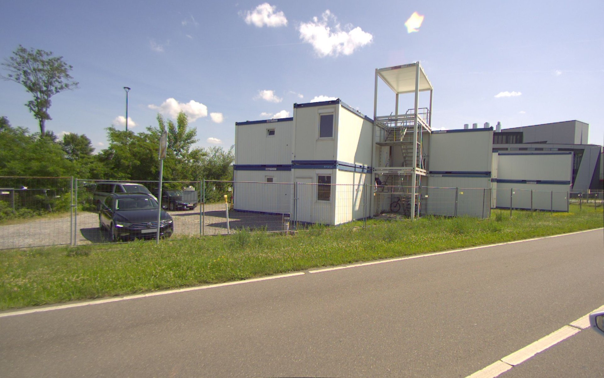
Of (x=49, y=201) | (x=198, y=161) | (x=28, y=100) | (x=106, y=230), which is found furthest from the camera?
(x=28, y=100)

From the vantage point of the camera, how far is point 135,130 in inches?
1035

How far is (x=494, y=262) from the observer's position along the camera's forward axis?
6.49m

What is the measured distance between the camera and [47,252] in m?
7.01

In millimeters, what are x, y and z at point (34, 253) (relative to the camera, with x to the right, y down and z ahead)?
(-5982, 1312, 6853)

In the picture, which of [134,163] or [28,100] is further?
[28,100]

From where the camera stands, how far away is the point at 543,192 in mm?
31093

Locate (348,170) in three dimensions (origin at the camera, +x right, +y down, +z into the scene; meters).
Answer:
(2.19, -1.00, 15.46)

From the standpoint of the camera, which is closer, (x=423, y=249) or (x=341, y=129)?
(x=423, y=249)

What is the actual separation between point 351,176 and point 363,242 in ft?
27.8

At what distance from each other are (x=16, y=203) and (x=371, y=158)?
21.5 m

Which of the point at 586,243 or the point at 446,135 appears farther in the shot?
the point at 446,135

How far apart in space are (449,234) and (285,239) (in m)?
4.95

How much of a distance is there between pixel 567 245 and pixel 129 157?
26079 mm

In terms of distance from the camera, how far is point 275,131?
1862 cm

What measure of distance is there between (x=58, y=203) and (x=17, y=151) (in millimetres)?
4034

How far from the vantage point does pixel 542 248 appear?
26.8 ft

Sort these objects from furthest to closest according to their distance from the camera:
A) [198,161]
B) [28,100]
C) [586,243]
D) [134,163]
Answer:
[28,100] → [198,161] → [134,163] → [586,243]

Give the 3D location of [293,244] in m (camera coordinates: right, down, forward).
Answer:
(-0.27, 1.24, 7.54)

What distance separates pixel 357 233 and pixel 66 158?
20406mm

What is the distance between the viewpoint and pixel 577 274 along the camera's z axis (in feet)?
18.5

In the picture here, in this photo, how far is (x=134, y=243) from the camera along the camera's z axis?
314 inches

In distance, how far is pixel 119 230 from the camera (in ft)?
32.3
